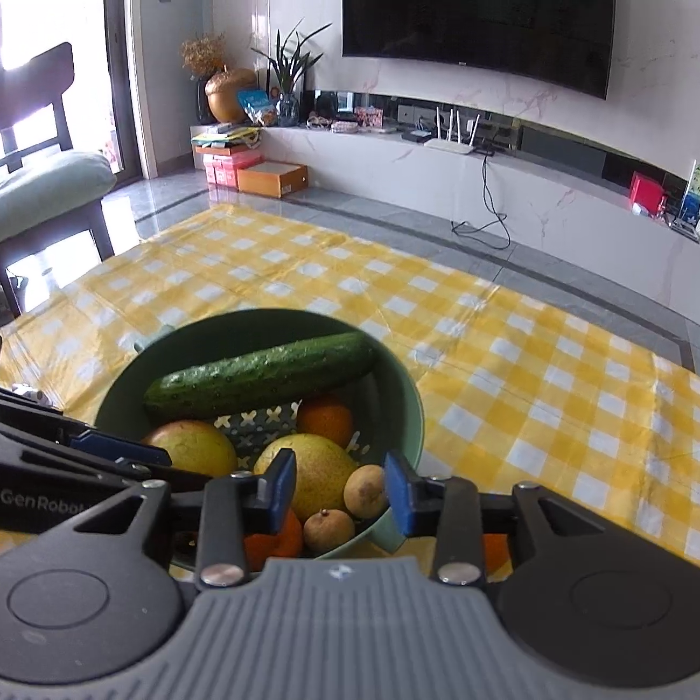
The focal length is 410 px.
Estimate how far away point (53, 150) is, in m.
0.839
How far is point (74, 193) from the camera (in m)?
0.653
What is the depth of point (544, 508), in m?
0.078
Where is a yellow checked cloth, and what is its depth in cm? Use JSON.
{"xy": [529, 392], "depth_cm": 34.7}
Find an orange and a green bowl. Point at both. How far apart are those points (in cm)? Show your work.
Orange: at (325, 417), depth: about 26.9 cm
Green bowl: at (385, 404), depth: about 27.3 cm
Gap in the image plane: about 4.1 cm
Depth gap = 27.3 - 26.9 = 0.4 cm
Total distance = sqrt(gap in the image plane^2 + depth gap^2) = sqrt(4.1^2 + 0.4^2) = 4.1 cm
